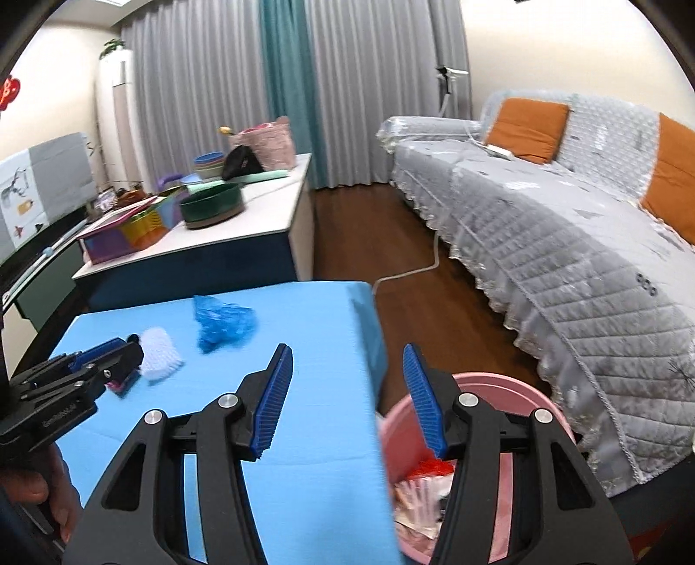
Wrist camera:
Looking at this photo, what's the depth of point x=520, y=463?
About 53 millimetres from the camera.
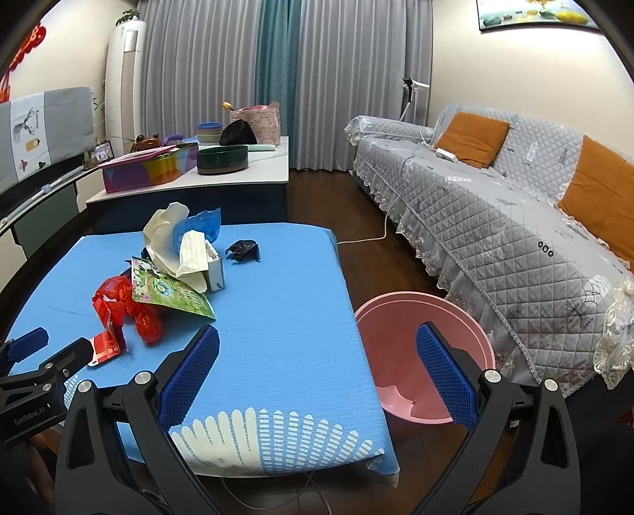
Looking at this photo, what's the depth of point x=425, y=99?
About 1877 millimetres from the camera.
